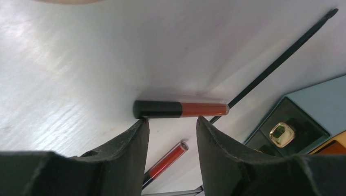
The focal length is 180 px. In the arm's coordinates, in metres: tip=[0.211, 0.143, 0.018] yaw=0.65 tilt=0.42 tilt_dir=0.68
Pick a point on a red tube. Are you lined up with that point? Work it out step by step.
Red tube: pixel (181, 108)
Where the gripper would land: (172, 118)
Error right in the image ≈ 0.010 m
Error up in the image ≈ 0.005 m
Image right, in the arm's axes = (cos(yaw), sin(yaw)) = (cos(0.65), sin(0.65)) = (0.796, 0.605)
Image up, in the arm's axes = (-sin(yaw), cos(yaw)) = (-0.605, 0.796)
Move = error right · image right + error up · image up = 0.010 · (0.796, 0.605) + 0.005 · (-0.605, 0.796) = (0.005, 0.010) m
New position = tip + move = (0.211, 0.143) + (0.005, 0.010) = (0.216, 0.153) m
Length of the move = √(0.005² + 0.010²) = 0.011 m
Lined up (within 0.02 m)? 0.011 < 0.02, so yes
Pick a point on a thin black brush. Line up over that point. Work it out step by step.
Thin black brush: pixel (282, 59)
Where the gripper would land: (172, 118)
Error right in the image ≈ 0.123 m
Error up in the image ≈ 0.017 m
Image right, in the arm's axes = (cos(yaw), sin(yaw)) = (cos(0.65), sin(0.65)) = (0.796, 0.605)
Image up, in the arm's axes = (-sin(yaw), cos(yaw)) = (-0.605, 0.796)
Move = error right · image right + error up · image up = 0.123 · (0.796, 0.605) + 0.017 · (-0.605, 0.796) = (0.088, 0.088) m
New position = tip + move = (0.211, 0.143) + (0.088, 0.088) = (0.299, 0.231) m
Length of the move = √(0.088² + 0.088²) = 0.124 m
Lined up before moving (within 0.02 m)? 0.124 ≥ 0.02, so no
